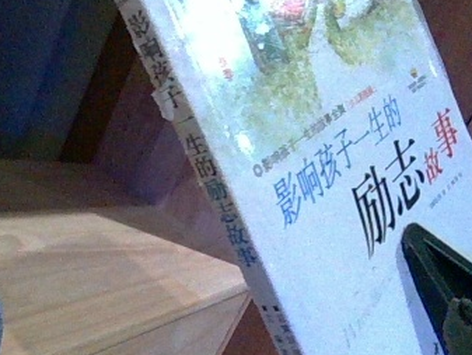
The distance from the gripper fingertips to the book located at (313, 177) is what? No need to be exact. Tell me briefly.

Roughly 3 in.

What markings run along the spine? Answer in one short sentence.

Dark Chinese characters run along the spine.

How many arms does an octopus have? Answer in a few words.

Eight arms

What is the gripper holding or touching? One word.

Book

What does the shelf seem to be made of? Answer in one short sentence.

The shelf seems to be made of wood.

